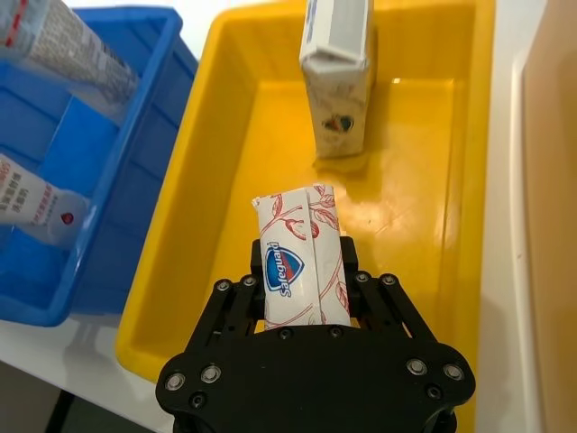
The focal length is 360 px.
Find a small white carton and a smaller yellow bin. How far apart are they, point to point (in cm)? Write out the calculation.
Small white carton: at (297, 244), depth: about 15.4 cm
Smaller yellow bin: at (203, 172), depth: about 24.4 cm
Offset across the image: about 7.5 cm
Depth offset = 24.4 - 15.4 = 9.0 cm
Distance = sqrt(offset across the image^2 + depth offset^2) = sqrt(7.5^2 + 9.0^2) = 11.7 cm
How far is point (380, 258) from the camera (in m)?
0.235
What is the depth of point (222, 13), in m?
0.250
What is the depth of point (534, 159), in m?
0.218
